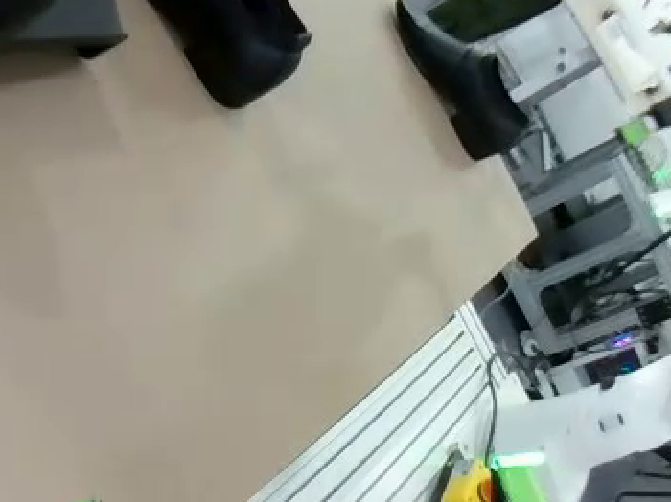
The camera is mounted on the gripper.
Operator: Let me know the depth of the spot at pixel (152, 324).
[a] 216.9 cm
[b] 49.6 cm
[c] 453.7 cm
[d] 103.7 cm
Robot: [b]
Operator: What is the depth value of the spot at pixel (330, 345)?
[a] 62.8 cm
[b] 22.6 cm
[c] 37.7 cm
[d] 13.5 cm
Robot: [a]
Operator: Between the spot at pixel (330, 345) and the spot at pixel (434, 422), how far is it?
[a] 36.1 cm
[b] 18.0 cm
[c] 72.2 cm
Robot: [a]
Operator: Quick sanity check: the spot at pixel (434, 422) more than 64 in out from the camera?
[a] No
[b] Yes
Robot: [a]
